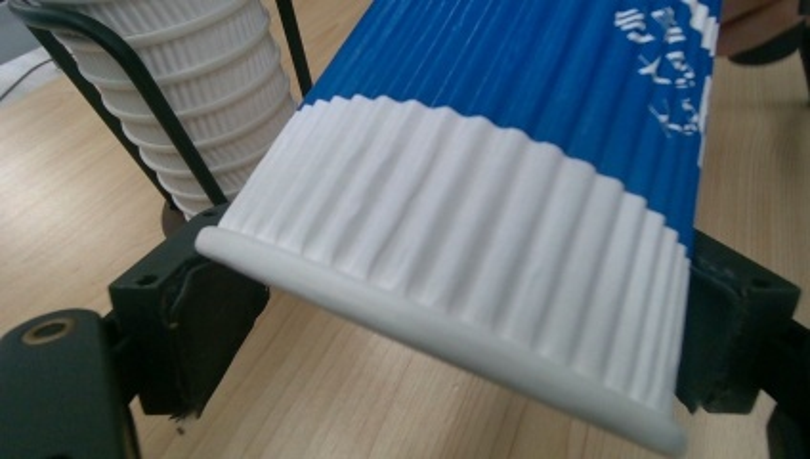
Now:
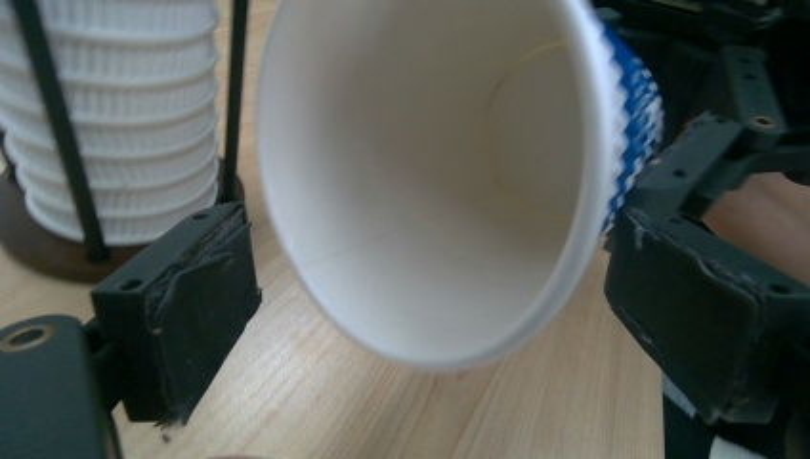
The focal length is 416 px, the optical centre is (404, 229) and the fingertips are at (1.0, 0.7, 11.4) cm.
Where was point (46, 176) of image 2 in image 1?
[178, 173]
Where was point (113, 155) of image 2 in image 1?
[219, 137]
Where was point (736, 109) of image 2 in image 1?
out of view
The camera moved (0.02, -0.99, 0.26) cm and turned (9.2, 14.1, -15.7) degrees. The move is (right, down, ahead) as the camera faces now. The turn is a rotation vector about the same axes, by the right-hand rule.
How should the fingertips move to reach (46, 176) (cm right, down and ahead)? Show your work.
Match in image 1: (178, 173)
Lens distortion: small
Corrected for the turn = (178, 173) rotated by (-9.2, -14.1, 15.7) degrees = (50, 152)
Disparity in y = 152 − 176 = -24 px
Pixels from centre = 152 − 229 = -77 px
Depth = (focal length × move down − pixels from centre × move ahead) ÷ disparity = (416 × (-0.99) − (-77) × 0.26) ÷ (-24) = (-411.84 − (-20.02)) ÷ (-24) = -391.82 ÷ (-24) = 16.3 cm
Right of the camera ≈ -14.2 cm
Down from the camera ≈ -2.1 cm
Offset = (right, down, depth) − fingertips = (-14.2, -2.1, 16.3) − (1.0, 0.7, 11.4) = (-15.2, -2.8, 4.9) cm
Between the fingers? no
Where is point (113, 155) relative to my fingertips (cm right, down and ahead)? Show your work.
Match in image 1: (219, 137)
Lens distortion: small
Corrected for the turn = (219, 137) rotated by (-9.2, -14.1, 15.7) degrees = (118, 130)
Disparity in y = 130 − 155 = -25 px
Pixels from centre = 130 − 229 = -99 px
Depth = (focal length × move down − pixels from centre × move ahead) ÷ disparity = (416 × (-0.99) − (-99) × 0.26) ÷ (-25) = (-411.84 − (-25.74)) ÷ (-25) = -386.1 ÷ (-25) = 15.4 cm
Right of the camera = (x − centre x) × depth ÷ focal length = (113 − 404) × 15.4 ÷ 416 = -10.8 cm
Down from the camera = (y − centre y) × depth ÷ focal length = (155 − 229) × 15.4 ÷ 416 = -2.7 cm
Offset = (right, down, depth) − fingertips = (-10.8, -2.7, 15.4) − (1.0, 0.7, 11.4) = (-11.8, -3.4, 4.0) cm
Between the fingers? no
